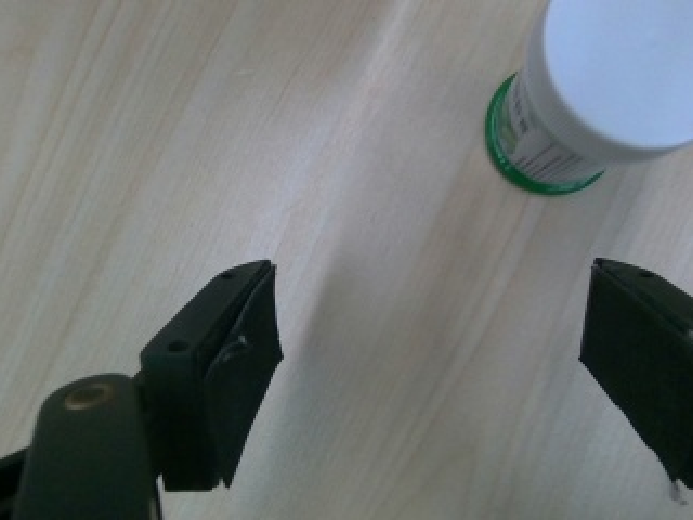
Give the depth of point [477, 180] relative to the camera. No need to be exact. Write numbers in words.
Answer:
Fourteen centimetres.
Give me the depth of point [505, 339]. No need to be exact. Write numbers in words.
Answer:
Fourteen centimetres.
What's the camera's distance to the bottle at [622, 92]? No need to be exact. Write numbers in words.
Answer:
Eight centimetres.
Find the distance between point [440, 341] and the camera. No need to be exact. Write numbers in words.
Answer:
Fourteen centimetres.
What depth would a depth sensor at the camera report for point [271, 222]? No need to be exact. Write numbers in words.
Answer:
Fourteen centimetres.
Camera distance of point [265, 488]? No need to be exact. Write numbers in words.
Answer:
Fourteen centimetres.
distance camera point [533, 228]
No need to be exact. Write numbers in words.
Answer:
Fourteen centimetres.
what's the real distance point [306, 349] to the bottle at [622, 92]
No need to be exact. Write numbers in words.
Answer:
Ten centimetres.
